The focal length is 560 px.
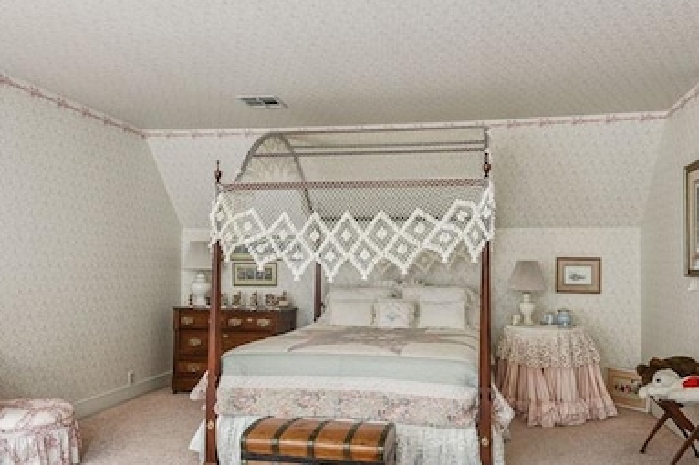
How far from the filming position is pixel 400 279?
18.6 feet

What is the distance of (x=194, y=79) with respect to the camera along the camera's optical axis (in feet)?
13.8

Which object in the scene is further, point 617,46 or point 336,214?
point 336,214

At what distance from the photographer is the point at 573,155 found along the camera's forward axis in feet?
16.6

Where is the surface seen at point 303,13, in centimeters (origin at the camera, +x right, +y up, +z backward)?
(-24, 118, -312)

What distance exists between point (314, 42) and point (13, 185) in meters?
2.58

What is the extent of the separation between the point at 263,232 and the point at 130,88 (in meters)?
1.77

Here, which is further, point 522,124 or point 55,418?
point 522,124

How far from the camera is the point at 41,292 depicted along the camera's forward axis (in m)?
4.57

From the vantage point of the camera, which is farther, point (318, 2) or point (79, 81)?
point (79, 81)

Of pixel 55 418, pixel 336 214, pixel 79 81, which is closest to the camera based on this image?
pixel 55 418

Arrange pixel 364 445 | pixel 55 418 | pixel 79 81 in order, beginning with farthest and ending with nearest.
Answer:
pixel 79 81 > pixel 55 418 > pixel 364 445

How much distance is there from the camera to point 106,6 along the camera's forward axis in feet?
10.2

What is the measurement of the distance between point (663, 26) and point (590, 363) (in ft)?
9.84

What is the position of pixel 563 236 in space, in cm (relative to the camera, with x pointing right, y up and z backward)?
(222, -4, -572)

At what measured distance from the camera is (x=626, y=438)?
424 cm

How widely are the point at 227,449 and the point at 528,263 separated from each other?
328 cm

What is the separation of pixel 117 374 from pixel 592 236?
193 inches

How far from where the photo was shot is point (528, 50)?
11.4 feet

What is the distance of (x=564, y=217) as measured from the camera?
18.4ft

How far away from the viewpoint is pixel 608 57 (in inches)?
140

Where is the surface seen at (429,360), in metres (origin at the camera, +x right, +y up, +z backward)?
(0.50, -0.79, -3.41)

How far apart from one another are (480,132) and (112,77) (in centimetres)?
292
